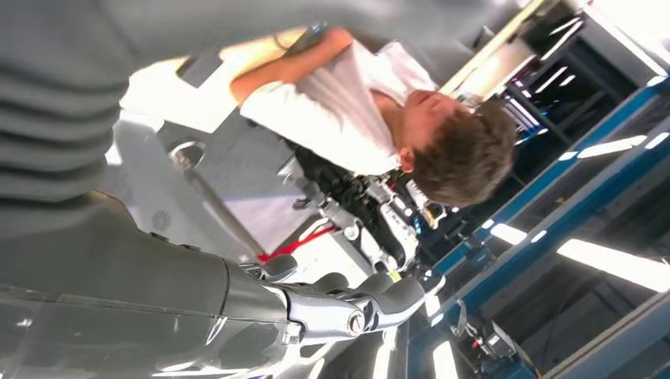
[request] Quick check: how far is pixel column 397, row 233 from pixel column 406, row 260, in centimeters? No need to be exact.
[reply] 16 cm
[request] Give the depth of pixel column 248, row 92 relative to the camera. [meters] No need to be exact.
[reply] 0.58 m
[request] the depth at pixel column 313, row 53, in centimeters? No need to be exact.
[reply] 67 cm
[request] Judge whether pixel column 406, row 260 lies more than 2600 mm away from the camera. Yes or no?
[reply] No
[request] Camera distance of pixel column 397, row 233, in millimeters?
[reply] 1856 mm
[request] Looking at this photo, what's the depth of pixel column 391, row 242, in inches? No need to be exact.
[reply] 72 in
